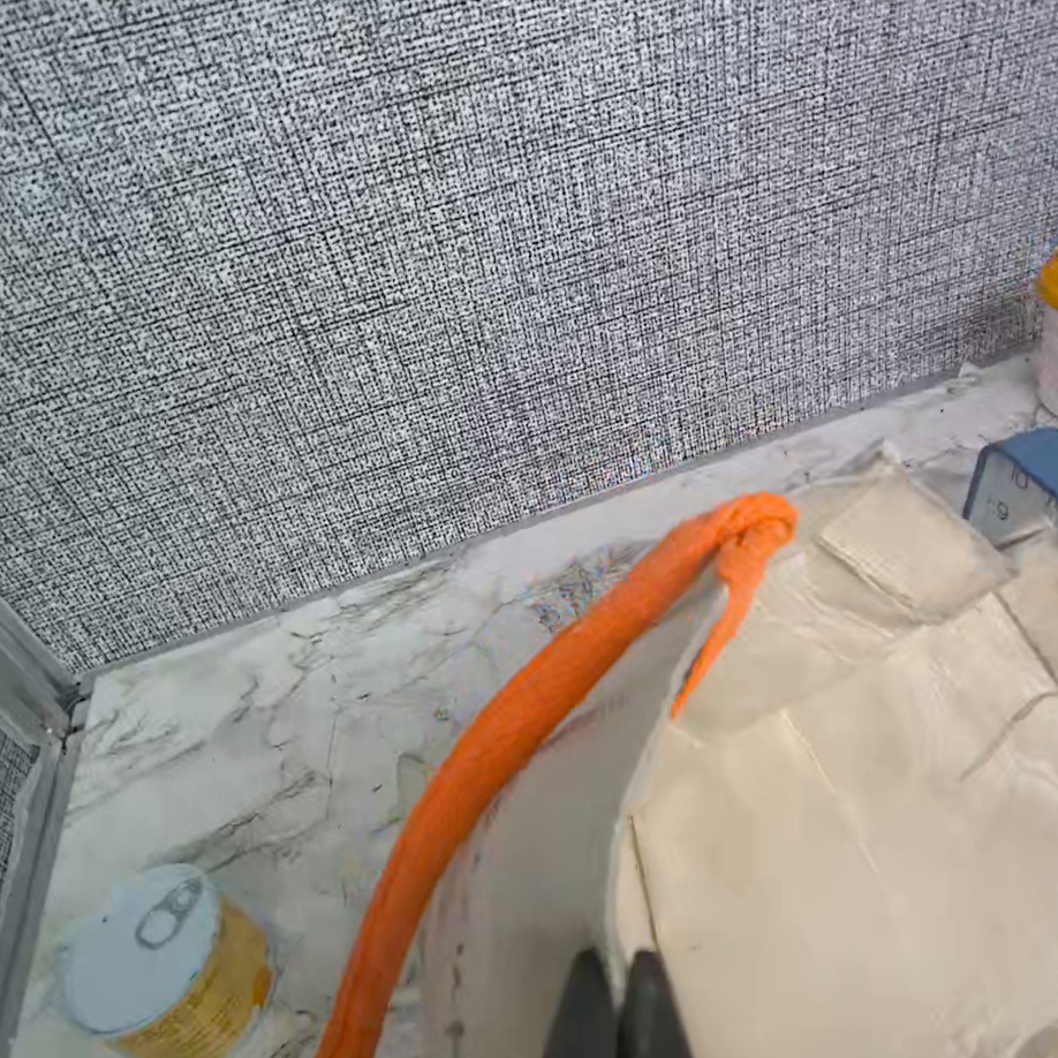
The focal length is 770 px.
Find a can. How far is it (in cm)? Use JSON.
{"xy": [166, 966], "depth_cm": 35.3}
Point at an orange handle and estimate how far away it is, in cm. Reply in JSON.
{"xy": [734, 534], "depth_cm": 17.0}
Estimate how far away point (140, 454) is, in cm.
53.1
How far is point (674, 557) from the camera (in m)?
0.168
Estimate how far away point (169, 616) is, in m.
0.603
